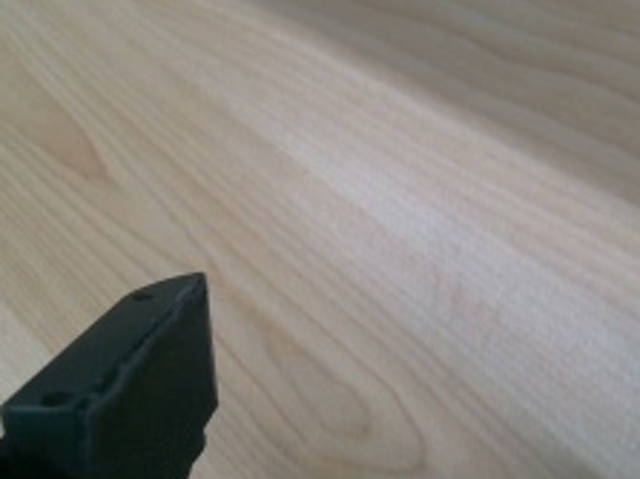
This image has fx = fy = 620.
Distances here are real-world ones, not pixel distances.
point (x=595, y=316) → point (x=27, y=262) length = 14.2 centimetres
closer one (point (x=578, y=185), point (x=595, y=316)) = point (x=595, y=316)
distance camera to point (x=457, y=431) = 12.5 centimetres
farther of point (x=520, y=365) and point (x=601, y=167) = point (x=601, y=167)
